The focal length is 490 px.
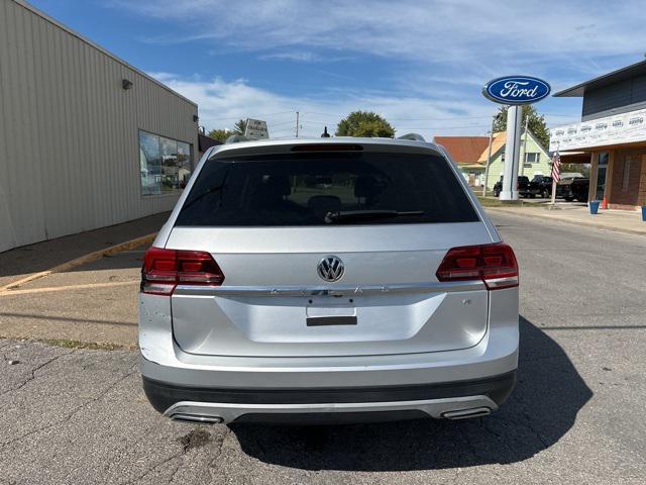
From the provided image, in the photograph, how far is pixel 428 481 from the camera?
2.62m

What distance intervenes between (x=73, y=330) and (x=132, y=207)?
10.1 meters

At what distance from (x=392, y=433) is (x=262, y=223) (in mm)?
1628

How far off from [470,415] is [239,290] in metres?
1.31

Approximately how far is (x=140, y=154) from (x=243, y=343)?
13.9 metres

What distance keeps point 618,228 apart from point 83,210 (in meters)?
16.3

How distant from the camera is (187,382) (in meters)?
2.38

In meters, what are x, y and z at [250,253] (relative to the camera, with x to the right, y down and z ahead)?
(-0.35, 0.05, 2.39)

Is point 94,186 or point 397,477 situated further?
point 94,186

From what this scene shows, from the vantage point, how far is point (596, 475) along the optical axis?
2662 mm

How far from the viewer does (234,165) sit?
2.83 metres

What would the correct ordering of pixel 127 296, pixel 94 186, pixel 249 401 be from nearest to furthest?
pixel 249 401 → pixel 127 296 → pixel 94 186

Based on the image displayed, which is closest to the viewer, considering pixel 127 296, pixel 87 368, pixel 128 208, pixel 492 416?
pixel 492 416

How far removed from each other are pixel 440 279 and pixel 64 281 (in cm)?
608

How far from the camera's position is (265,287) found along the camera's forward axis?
2373 mm

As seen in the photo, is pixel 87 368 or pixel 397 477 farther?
pixel 87 368

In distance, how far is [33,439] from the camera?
3.03 m

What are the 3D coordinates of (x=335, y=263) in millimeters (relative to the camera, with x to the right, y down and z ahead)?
(61, 100, 2377)

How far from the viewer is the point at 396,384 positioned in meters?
2.35

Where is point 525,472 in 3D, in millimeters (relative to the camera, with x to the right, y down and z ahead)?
(1114, 1264, 2701)

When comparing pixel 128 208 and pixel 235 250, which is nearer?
pixel 235 250

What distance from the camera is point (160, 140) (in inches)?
667

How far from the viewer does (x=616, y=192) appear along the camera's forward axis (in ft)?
87.8
